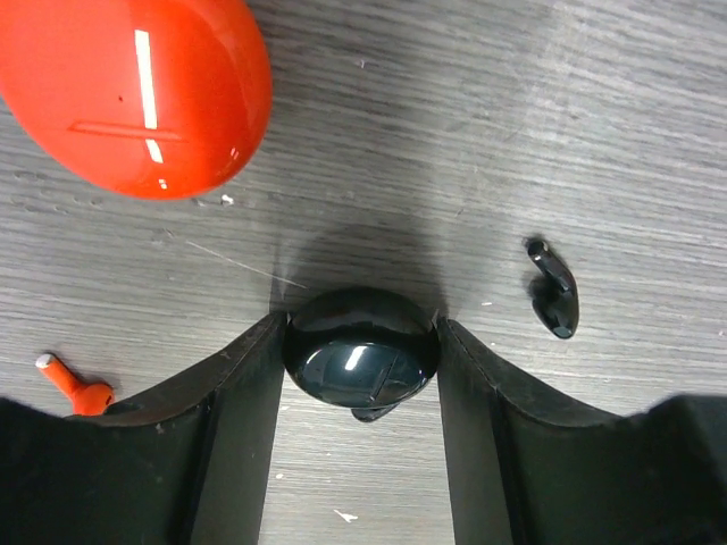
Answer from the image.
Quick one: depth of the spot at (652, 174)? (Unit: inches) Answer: 4.5 in
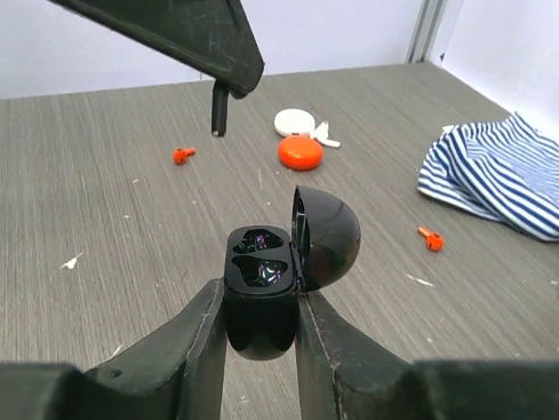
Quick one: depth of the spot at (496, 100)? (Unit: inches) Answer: 28.0 in
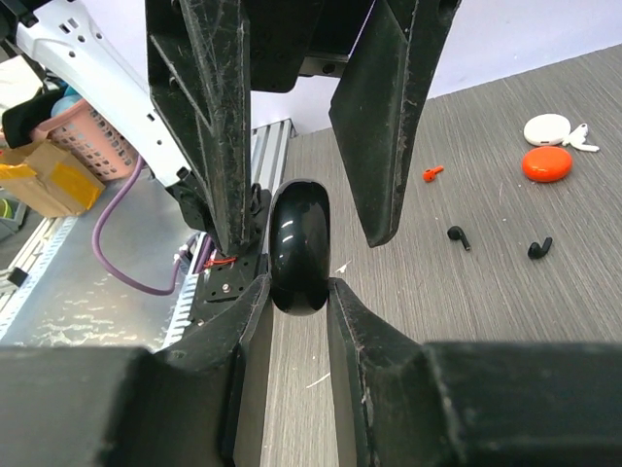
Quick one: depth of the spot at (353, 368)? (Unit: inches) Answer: 2.6 in
